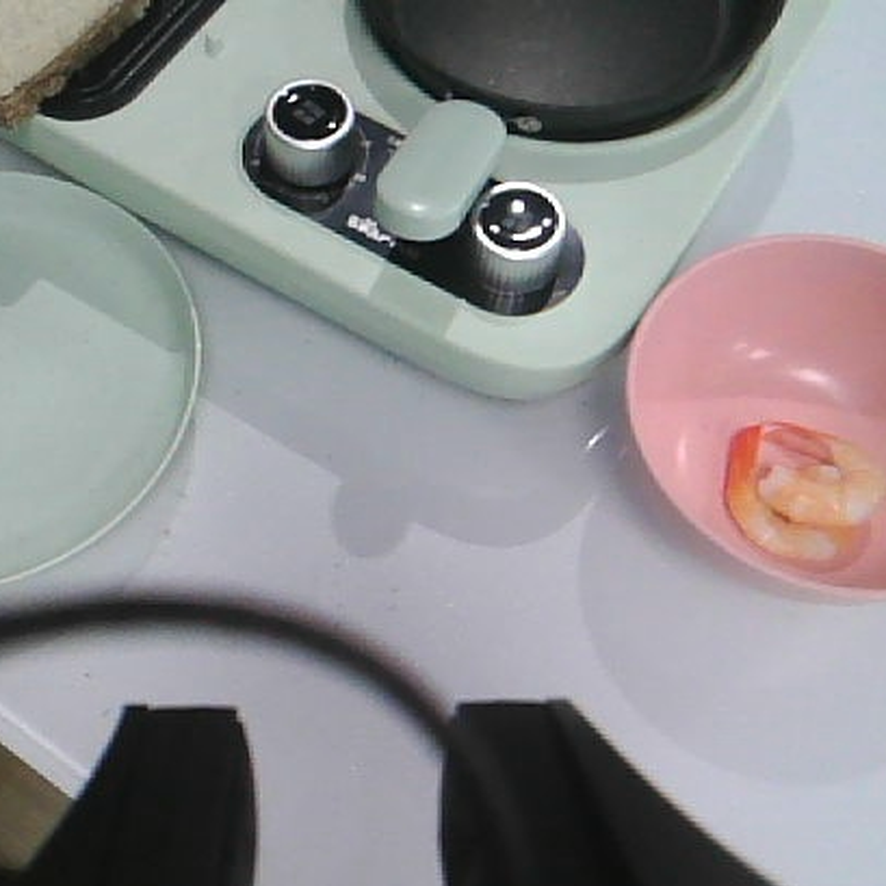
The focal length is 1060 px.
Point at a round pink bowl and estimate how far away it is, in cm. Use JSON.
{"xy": [839, 336], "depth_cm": 39.8}
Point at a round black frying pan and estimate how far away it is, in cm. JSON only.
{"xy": [570, 70], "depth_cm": 41.5}
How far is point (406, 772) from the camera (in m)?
0.36
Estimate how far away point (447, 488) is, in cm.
40.7
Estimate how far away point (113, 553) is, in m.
0.40
